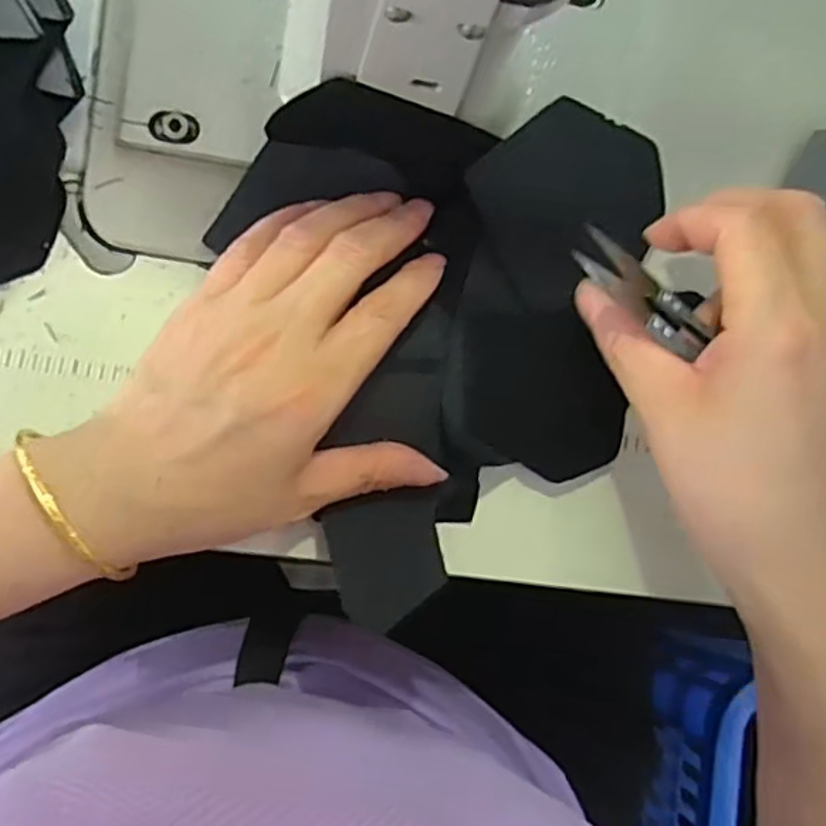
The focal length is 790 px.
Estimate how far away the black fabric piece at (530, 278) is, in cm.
31.6
